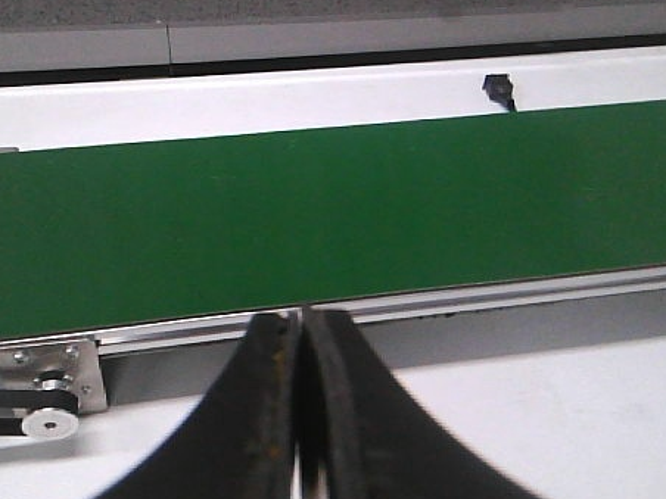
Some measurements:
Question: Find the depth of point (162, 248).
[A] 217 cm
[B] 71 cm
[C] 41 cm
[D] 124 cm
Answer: C

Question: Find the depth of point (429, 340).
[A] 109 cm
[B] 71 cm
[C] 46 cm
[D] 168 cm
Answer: C

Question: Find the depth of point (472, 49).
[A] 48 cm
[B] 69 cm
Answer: B

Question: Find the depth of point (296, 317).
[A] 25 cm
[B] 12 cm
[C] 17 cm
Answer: B

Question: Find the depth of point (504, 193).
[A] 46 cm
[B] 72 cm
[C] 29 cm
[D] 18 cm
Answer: A

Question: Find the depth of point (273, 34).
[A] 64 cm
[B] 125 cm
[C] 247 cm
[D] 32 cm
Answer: A

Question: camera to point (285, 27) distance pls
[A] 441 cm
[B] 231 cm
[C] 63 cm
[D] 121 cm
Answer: C

